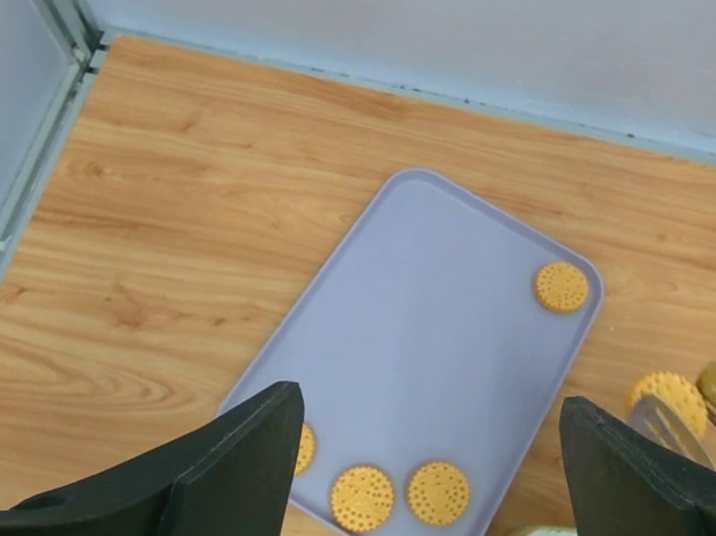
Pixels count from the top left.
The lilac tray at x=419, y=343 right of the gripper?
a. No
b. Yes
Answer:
a. No
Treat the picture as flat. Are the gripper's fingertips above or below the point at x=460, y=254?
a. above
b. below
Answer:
b. below
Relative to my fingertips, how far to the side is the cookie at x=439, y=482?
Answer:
0.2 in to the right.
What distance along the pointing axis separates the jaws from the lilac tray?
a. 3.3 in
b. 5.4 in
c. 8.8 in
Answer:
c. 8.8 in
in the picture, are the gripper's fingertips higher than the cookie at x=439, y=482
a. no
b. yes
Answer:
b. yes
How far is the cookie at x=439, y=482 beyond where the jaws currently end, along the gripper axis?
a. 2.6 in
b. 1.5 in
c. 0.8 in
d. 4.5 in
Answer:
d. 4.5 in
